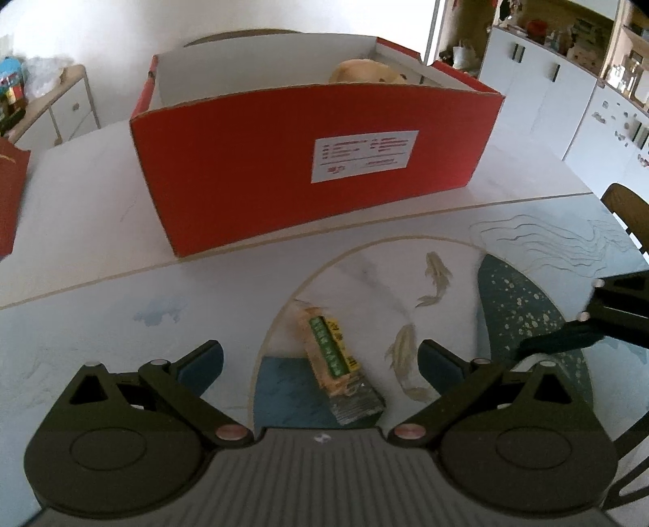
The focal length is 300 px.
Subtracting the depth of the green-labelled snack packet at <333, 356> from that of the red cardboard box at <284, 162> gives 1.0 inches.
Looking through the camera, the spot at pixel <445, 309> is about 7.3 inches away.
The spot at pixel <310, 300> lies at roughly 7.3 inches from the camera.
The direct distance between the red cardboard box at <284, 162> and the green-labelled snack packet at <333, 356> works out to 4.4 inches.
